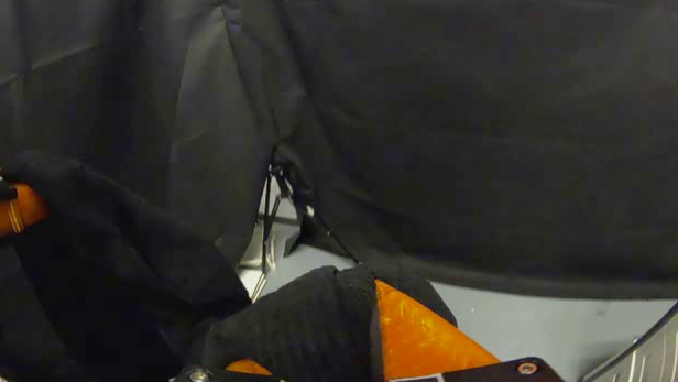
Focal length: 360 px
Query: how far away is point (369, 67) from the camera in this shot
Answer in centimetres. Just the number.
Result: 79.8
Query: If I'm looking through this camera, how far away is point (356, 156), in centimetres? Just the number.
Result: 94.8
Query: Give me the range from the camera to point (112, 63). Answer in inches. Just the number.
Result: 27.6
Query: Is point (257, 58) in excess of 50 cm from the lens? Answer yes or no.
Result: Yes
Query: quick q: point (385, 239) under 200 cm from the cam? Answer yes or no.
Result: Yes
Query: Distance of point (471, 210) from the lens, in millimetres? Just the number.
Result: 867
